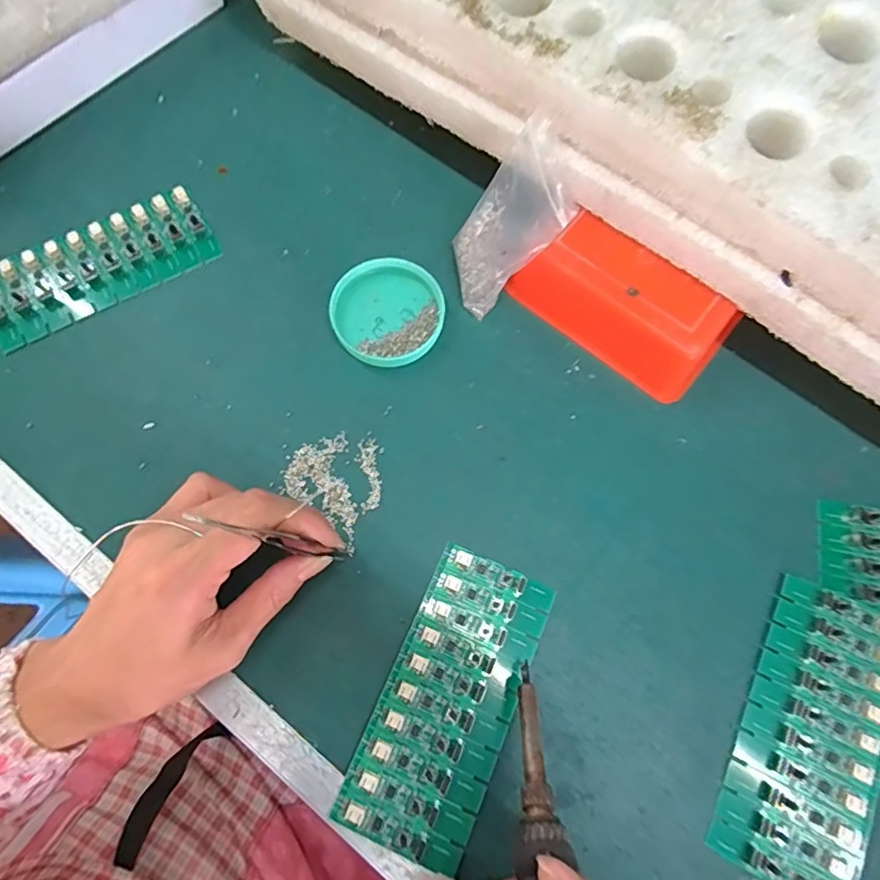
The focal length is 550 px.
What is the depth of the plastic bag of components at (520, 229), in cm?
30.8
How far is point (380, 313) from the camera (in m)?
0.327
